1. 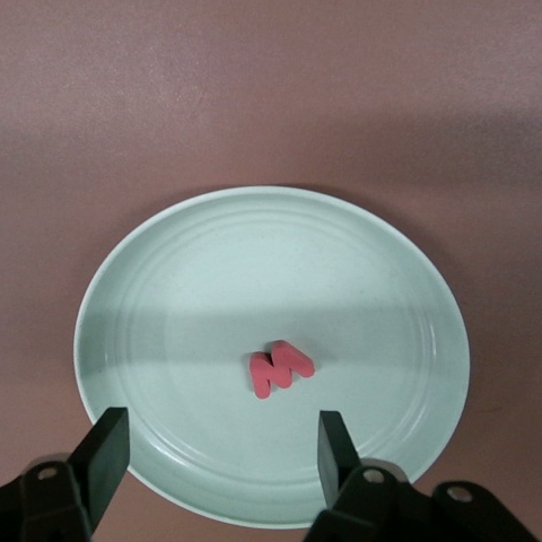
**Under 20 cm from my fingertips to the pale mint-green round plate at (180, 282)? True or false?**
True.

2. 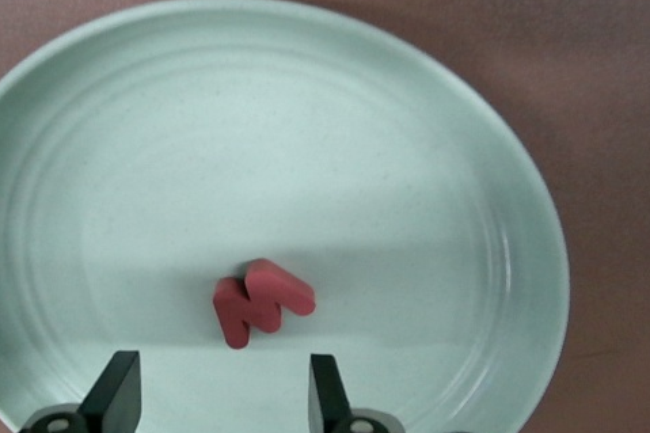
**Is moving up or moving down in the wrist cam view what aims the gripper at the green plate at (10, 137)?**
up

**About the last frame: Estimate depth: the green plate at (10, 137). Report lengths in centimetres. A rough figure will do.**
16

